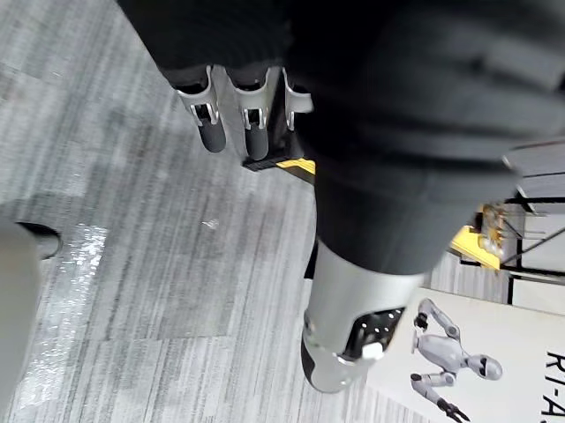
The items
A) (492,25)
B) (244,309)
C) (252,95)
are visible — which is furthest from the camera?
(244,309)

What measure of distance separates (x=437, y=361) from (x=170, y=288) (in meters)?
0.93

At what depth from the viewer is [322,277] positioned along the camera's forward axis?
2.70 inches

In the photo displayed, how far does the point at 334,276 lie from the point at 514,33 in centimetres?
5.3

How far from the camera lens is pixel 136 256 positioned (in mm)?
543

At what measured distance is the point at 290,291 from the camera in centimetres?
79.2

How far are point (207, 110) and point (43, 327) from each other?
56.6 cm

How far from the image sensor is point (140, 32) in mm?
63

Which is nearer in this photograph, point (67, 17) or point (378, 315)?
point (378, 315)

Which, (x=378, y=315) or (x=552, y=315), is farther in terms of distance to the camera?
(x=552, y=315)

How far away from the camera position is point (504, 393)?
76.0cm

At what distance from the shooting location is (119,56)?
0.51m

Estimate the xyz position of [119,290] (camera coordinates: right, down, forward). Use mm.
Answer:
(-336, 142, 530)

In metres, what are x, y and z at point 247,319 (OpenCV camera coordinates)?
(-0.110, 0.267, 0.705)

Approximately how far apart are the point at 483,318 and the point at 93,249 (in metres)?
1.11

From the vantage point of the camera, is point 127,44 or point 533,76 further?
point 127,44

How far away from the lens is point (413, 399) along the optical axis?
962 mm

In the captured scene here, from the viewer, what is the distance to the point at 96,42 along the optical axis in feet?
1.60

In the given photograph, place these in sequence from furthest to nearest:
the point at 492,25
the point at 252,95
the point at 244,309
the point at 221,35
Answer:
1. the point at 244,309
2. the point at 252,95
3. the point at 221,35
4. the point at 492,25

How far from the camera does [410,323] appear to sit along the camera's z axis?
106.2 cm

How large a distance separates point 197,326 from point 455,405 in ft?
2.81

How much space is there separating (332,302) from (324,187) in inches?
1.18

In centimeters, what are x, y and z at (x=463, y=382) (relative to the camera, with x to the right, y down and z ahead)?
(56.2, 52.7, 85.6)
